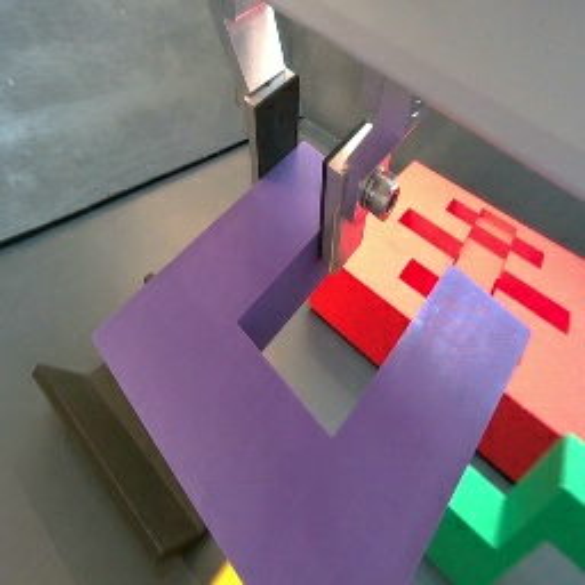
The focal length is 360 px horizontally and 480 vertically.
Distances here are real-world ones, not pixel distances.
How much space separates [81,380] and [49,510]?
0.061 metres

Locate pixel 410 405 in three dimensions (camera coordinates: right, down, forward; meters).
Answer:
(0.039, 0.027, 0.111)

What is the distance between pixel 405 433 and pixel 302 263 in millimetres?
60

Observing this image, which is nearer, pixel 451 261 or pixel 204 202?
pixel 451 261

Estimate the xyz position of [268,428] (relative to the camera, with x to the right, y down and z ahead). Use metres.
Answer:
(-0.005, 0.031, 0.108)

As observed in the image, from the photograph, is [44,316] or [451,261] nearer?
[44,316]

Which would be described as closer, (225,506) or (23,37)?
(225,506)

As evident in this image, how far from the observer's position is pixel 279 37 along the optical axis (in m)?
0.614

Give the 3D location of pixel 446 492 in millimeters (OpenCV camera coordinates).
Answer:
(45, 42, 100)

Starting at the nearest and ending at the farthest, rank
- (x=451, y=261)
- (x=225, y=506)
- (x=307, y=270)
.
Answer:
1. (x=225, y=506)
2. (x=307, y=270)
3. (x=451, y=261)

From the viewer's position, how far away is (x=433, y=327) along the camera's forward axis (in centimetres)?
12.2

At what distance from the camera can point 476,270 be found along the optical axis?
354mm

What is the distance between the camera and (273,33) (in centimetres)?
13.5

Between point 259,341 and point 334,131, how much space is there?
504 millimetres

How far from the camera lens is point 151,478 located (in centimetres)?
21.3

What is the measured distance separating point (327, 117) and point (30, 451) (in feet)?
1.718

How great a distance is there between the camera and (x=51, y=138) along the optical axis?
1.142 feet

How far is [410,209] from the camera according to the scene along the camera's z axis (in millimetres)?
386

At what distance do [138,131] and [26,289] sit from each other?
0.602 ft

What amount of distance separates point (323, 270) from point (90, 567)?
6.98 inches

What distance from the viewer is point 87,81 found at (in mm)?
379

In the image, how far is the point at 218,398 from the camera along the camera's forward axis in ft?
0.369

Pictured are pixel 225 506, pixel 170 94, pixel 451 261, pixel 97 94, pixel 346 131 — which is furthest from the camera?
pixel 346 131
